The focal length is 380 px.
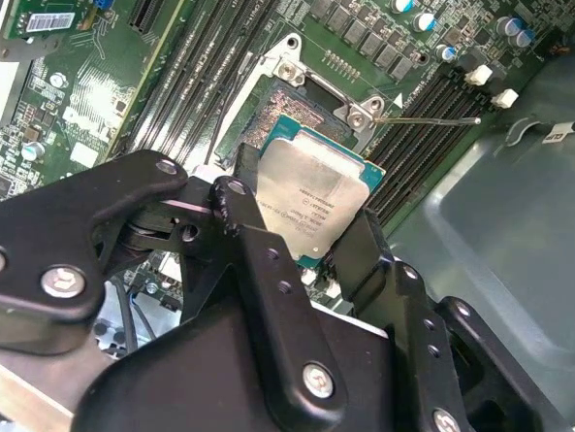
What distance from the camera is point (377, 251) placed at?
0.128m

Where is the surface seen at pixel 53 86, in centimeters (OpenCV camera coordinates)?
(-12.6, -7.0, 20.2)

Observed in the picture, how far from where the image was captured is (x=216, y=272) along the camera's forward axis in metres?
0.094

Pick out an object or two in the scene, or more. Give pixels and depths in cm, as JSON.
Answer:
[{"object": "cpu", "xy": [311, 204], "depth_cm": 14.5}, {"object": "open socket", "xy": [298, 106], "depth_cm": 21.0}]

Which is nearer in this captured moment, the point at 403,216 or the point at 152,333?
the point at 403,216

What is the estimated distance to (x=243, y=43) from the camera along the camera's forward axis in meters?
0.196

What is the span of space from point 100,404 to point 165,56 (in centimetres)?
17.4

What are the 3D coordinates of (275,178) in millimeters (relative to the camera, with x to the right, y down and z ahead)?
(-4, -14, 140)

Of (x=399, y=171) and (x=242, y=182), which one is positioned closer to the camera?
(x=242, y=182)

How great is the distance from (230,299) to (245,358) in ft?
0.050

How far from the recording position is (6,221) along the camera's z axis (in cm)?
6.2

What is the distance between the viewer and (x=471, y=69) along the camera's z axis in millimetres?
191

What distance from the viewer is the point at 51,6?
0.141 meters

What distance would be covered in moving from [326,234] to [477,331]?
0.208 ft

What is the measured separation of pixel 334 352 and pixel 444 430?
0.023 m

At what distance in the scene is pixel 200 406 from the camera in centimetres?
5.6

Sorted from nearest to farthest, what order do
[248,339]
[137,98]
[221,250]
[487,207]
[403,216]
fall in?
1. [248,339]
2. [221,250]
3. [137,98]
4. [487,207]
5. [403,216]

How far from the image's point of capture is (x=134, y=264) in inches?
3.83
